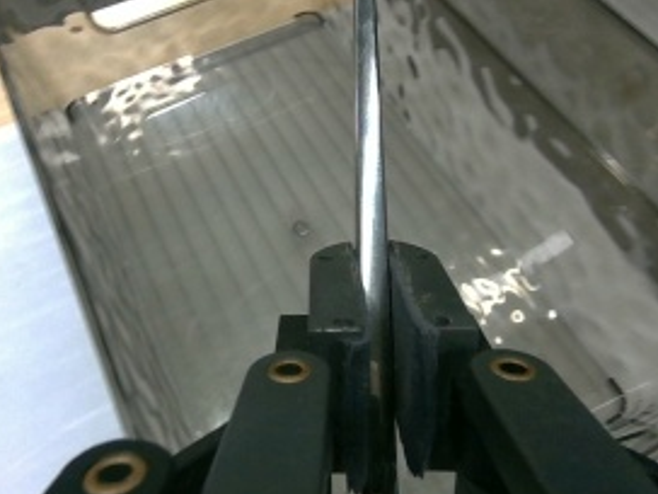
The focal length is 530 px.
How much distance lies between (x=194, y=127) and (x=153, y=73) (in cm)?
4.7

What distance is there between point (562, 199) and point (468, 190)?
43 millimetres

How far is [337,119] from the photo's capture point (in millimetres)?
261

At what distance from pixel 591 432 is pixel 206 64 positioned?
271 mm

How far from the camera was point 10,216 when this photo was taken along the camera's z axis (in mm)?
238

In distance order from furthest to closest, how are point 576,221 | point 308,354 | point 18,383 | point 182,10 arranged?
point 182,10
point 576,221
point 18,383
point 308,354

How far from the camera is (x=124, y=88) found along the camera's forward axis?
0.274m

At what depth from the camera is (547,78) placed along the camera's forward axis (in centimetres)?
22.9

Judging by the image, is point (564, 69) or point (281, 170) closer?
point (564, 69)

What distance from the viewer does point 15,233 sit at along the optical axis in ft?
0.767

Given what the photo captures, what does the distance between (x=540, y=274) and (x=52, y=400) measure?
201 millimetres

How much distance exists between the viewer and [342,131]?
25.7 cm

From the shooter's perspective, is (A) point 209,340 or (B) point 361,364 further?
(A) point 209,340

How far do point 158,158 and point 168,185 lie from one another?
0.017 metres

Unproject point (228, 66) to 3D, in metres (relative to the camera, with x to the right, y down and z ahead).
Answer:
(-0.054, -0.096, 0.280)

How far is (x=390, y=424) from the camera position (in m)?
0.090

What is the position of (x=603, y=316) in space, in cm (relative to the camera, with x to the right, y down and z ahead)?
(11.2, 2.8, 21.3)

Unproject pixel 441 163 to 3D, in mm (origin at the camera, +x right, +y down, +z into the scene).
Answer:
(52, -39, 246)

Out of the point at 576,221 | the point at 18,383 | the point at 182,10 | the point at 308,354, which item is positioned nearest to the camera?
the point at 308,354

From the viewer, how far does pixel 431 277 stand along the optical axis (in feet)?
0.306

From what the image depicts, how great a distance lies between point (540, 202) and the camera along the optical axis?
0.780 feet

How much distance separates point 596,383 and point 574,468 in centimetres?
16.7

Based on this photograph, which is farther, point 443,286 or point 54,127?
point 54,127
